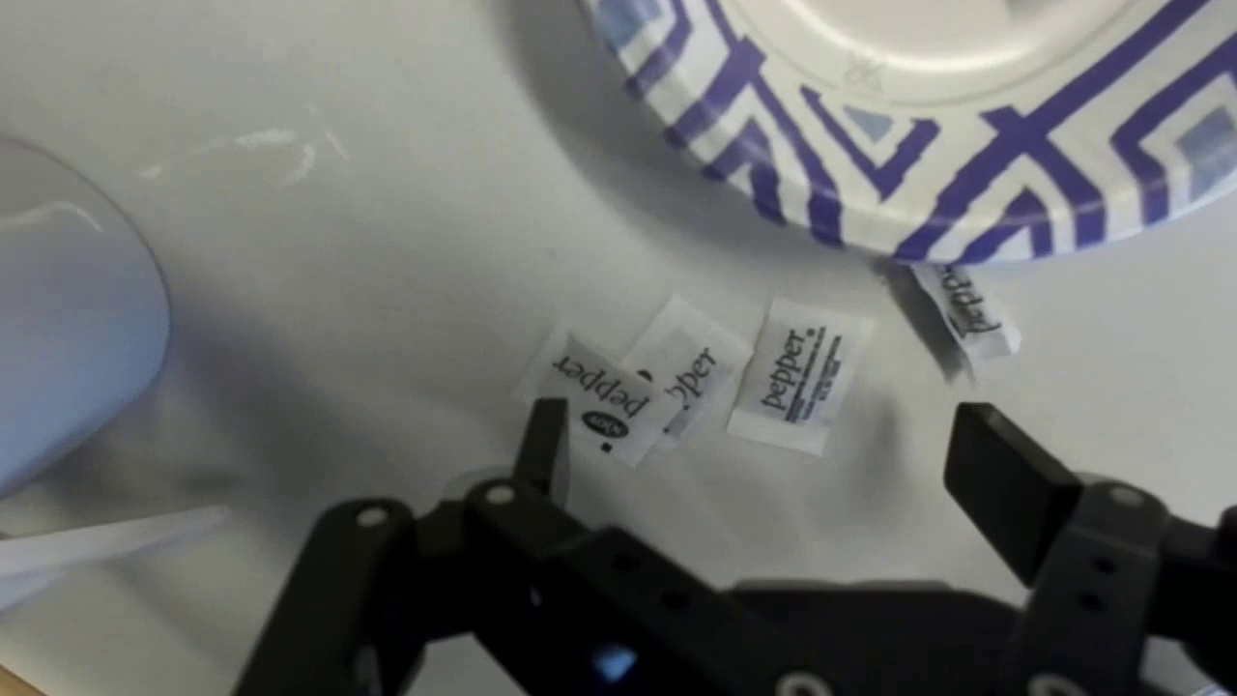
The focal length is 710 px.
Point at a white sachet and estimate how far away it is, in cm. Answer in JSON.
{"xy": [814, 339], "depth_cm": 17.4}
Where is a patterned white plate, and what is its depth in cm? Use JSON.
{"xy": [972, 131], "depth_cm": 13.9}
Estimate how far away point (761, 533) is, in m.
0.200
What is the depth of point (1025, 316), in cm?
17.1
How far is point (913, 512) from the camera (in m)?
0.195
